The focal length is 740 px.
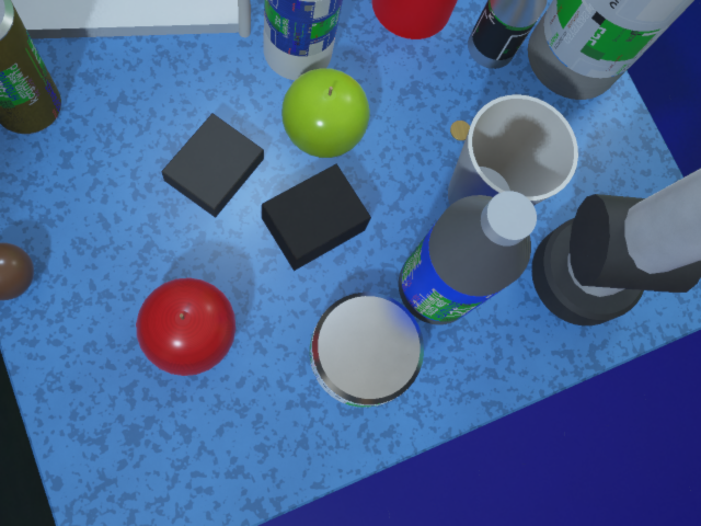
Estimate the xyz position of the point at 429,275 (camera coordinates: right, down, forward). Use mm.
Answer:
(55, 9, 509)

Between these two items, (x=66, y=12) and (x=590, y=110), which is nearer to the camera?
(x=66, y=12)

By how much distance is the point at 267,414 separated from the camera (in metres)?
0.564

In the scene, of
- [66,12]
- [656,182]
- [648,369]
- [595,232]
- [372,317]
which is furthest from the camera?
[648,369]

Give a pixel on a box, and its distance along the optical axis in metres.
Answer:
(213,164), 0.586 metres

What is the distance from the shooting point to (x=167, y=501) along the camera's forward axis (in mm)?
539

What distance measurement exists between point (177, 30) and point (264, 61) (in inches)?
3.03

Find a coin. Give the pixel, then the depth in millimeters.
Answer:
(459, 129), 644 millimeters

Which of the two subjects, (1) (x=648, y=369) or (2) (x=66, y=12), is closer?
(2) (x=66, y=12)

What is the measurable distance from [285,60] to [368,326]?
0.231 m

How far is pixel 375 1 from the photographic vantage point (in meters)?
0.655

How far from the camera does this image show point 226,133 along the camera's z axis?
59.4 centimetres

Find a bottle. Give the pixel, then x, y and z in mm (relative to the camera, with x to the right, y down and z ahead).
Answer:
[468,256], at (73, -4, 462)

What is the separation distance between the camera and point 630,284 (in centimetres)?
51.8

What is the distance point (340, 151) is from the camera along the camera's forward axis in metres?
0.590

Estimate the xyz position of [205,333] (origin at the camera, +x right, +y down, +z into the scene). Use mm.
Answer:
(-100, 49, 512)

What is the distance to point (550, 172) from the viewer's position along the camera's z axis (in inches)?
22.36

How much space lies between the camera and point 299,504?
551 mm

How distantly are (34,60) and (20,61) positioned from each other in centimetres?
2.0

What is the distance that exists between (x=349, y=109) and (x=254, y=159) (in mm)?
87

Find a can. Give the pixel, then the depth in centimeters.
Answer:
[366, 350], 55.1 centimeters
